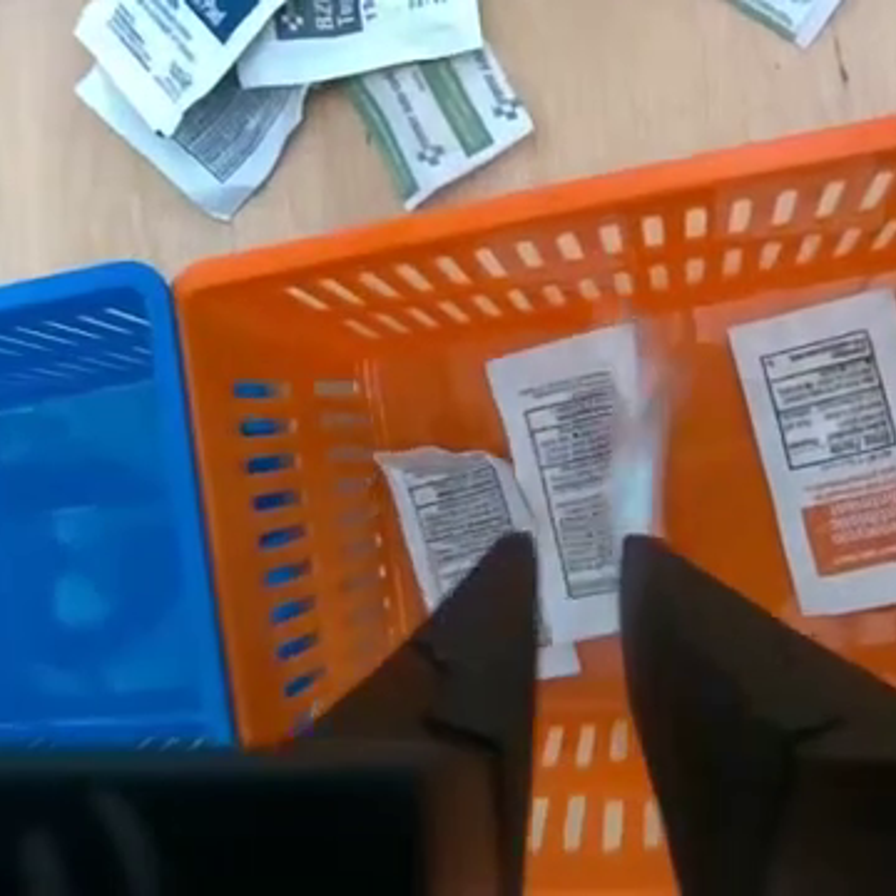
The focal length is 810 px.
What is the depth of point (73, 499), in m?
0.207
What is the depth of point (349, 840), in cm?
3.6
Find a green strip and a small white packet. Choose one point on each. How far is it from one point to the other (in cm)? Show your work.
Green strip: pixel (461, 115), depth ≈ 17.9 cm
Small white packet: pixel (284, 58), depth ≈ 18.2 cm
Difference in the image plane ≈ 4.2 cm
Depth difference = 18.2 − 17.9 = 0.3 cm
Straight-line distance = √(difference in the image plane² + depth difference²) = √(4.2² + 0.3²) = 4.2 cm
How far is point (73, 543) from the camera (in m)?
0.208
